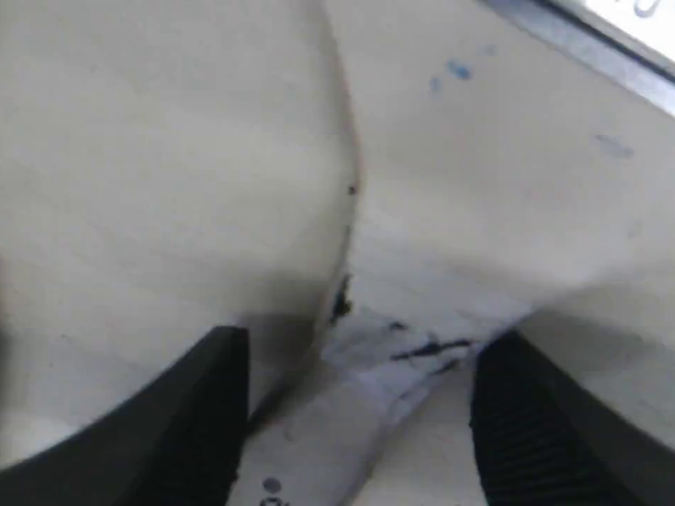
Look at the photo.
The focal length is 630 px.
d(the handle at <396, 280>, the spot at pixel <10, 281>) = 3.1 inches
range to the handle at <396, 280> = 4.1 inches
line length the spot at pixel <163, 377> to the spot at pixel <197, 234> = 1.2 inches
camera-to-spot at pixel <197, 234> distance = 4.6 inches
